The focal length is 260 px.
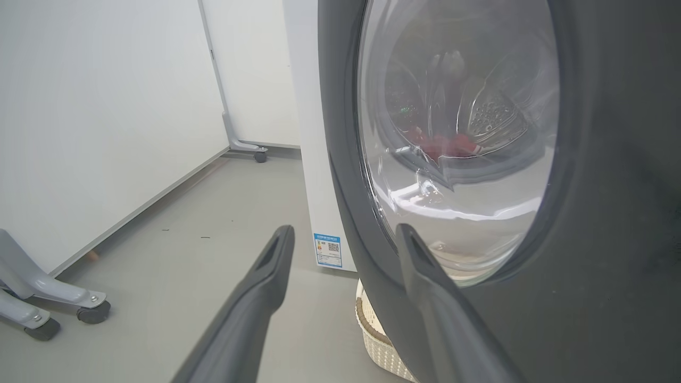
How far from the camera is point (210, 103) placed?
0.983m

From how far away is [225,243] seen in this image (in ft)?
2.383

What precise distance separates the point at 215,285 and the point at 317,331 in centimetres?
27.3

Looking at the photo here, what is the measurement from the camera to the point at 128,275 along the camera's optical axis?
0.628 metres

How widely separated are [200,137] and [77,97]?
39.3cm

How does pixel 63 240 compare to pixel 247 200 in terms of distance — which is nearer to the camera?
pixel 63 240

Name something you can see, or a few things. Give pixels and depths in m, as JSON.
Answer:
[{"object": "blue sticker", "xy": [327, 250], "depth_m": 0.588}]

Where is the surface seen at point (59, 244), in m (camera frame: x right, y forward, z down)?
(-0.672, 0.582, 0.138)

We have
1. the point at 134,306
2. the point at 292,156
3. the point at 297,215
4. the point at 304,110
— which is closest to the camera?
the point at 304,110

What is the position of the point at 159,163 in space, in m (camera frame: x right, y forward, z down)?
(-0.587, 0.824, -0.075)

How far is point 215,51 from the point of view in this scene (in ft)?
3.075

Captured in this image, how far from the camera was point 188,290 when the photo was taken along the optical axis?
1.940 ft

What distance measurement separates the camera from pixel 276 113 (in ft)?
3.313

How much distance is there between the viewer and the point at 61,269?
0.587 meters

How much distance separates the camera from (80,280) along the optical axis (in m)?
0.615

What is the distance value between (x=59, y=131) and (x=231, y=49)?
572 mm

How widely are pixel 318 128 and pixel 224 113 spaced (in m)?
0.797

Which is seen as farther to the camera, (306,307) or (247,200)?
(247,200)
